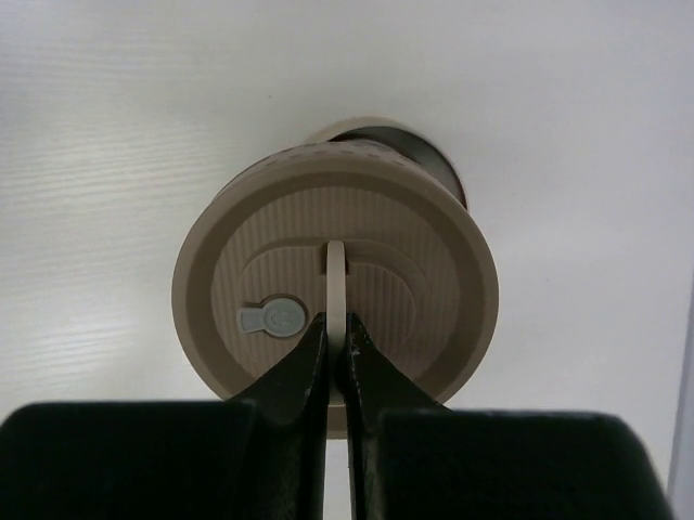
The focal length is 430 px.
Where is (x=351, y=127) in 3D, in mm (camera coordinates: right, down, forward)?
(3, -83, 260)

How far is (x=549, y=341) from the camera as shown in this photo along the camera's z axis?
0.335 metres

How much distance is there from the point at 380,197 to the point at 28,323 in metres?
0.233

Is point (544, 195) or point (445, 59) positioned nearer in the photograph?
point (445, 59)

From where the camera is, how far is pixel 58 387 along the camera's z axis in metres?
0.257

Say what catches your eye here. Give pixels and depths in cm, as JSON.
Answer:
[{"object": "beige lid", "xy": [412, 294], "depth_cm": 14.5}]

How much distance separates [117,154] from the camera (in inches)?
9.35

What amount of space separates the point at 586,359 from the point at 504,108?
0.703 ft

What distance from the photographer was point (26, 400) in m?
0.255

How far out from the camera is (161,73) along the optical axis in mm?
234

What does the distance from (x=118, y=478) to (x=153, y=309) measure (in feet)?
0.825

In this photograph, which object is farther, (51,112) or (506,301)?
(506,301)

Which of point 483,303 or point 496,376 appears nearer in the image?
point 483,303

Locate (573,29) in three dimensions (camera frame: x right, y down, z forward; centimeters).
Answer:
(15.3, -15.8, 28.3)

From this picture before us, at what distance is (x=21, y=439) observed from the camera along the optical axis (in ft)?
0.108

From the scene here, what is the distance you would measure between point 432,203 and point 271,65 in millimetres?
161

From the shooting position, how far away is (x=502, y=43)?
274mm

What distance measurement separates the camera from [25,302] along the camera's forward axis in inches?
9.58
